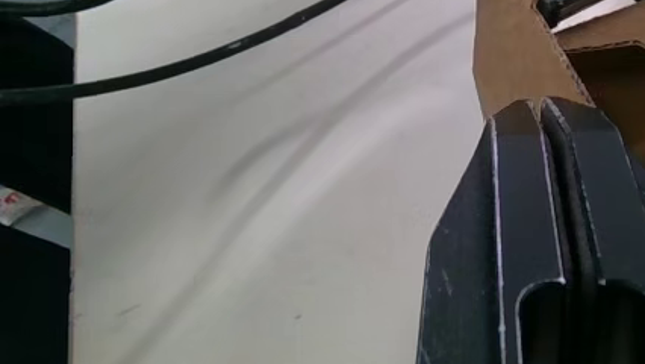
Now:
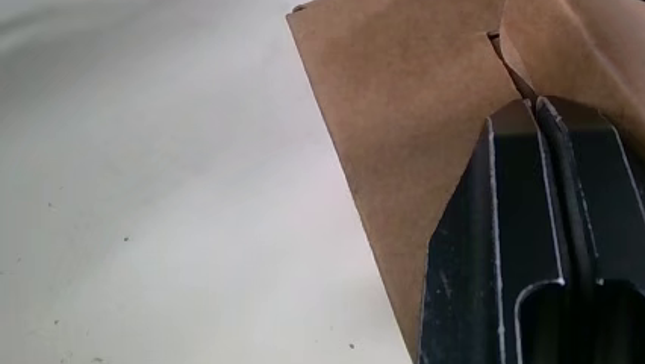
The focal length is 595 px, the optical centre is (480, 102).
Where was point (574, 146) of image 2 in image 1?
on the gripper
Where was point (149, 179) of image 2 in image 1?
[290, 293]
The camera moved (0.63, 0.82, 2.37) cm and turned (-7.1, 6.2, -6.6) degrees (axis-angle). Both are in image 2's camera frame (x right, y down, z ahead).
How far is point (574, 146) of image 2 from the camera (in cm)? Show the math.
Same point in image 1: it moves with the camera, so can't triangulate
Depth by eye ≈ 7.6 cm
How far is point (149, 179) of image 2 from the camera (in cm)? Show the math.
Same point in image 1: (290, 293)
Lens distortion: small
Without the rotation = (290, 293) rotated by (7.1, -6.2, 6.6) degrees = (206, 194)
Disparity in x = 206 - 149 = 57 px
Pixels from centre = 206 - 480 = -274 px
Depth = (focal length × move right - pixels from centre × move ahead) / disparity = (595 × 0.63 - (-274) × 2.37) / 57 = (374.85 - (-649.38)) / 57 = 1024.23 / 57 = 18.0 cm
